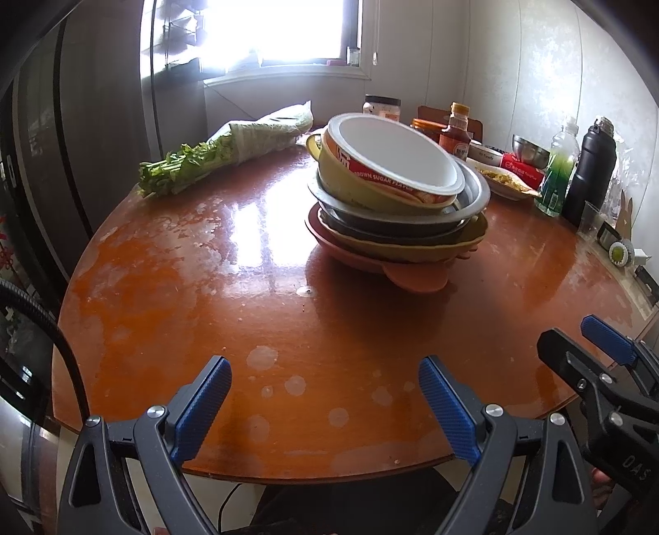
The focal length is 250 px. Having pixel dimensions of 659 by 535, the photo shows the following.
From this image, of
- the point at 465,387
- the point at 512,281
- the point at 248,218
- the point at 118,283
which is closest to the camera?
the point at 465,387

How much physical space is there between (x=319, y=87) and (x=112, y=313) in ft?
4.77

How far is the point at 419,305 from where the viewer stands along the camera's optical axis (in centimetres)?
17.4

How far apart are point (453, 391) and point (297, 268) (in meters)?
0.15

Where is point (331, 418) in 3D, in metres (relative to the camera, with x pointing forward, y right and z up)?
(0.115, 0.002, -0.066)

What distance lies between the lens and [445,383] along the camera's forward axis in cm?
8.7

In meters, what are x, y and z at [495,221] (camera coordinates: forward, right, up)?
(0.294, 0.240, 0.095)

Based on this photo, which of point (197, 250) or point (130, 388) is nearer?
point (130, 388)

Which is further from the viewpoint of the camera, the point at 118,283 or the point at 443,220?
the point at 118,283

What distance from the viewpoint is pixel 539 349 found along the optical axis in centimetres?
14.0

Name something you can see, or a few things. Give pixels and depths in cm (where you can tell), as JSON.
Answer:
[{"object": "pink plate", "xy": [416, 280], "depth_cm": 15.1}, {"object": "white paper bowl", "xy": [395, 160]}, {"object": "round brown table", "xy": [206, 288], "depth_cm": 17.7}]

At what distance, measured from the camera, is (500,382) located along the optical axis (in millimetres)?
127

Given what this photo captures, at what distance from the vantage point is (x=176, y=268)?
0.19 m

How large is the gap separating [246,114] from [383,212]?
1411 millimetres

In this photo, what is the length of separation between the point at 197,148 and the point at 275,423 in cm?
37.5

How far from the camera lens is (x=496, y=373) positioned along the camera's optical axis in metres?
0.13

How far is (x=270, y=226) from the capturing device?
243 millimetres

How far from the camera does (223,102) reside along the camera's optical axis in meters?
1.03
